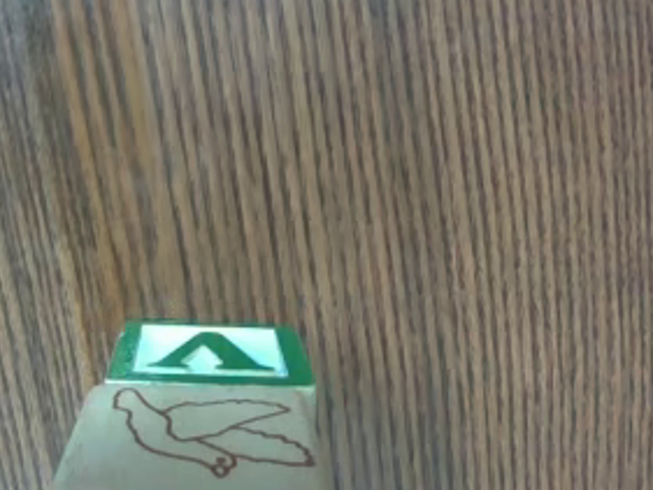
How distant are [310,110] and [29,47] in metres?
0.05

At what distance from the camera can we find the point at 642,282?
14.0cm

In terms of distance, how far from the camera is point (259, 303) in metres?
0.13

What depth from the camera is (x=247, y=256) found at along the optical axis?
13.0 cm

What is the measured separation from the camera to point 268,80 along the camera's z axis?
12.4cm

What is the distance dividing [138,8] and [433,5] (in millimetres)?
47

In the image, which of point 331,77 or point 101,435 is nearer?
point 101,435

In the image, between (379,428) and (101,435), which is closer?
(101,435)

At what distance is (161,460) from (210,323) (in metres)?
0.05

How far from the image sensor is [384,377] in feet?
0.45

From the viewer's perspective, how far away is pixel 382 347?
0.446 ft

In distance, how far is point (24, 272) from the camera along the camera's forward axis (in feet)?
0.41

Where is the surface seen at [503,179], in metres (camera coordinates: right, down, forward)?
(0.029, -0.011, 0.133)

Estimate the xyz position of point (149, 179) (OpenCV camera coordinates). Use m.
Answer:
(-0.030, -0.011, 0.124)

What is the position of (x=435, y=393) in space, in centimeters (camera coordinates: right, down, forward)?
(1.9, 2.7, 13.9)

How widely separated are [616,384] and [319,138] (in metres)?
0.07

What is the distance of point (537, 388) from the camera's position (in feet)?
0.47

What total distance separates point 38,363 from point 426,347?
0.226ft

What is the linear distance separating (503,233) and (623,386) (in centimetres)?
3.6

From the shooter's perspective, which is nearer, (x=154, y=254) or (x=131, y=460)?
(x=131, y=460)

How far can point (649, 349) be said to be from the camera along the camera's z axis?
0.14 metres
